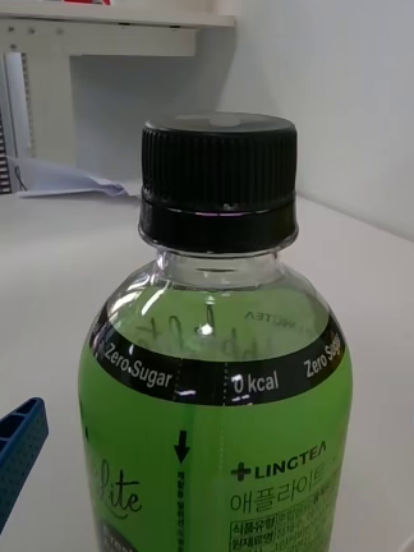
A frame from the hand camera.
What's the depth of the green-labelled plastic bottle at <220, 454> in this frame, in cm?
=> 9.1 cm
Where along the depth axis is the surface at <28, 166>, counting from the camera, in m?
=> 0.773 m
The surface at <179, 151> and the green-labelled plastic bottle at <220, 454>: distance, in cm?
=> 5.4 cm
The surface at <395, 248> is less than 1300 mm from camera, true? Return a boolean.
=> true
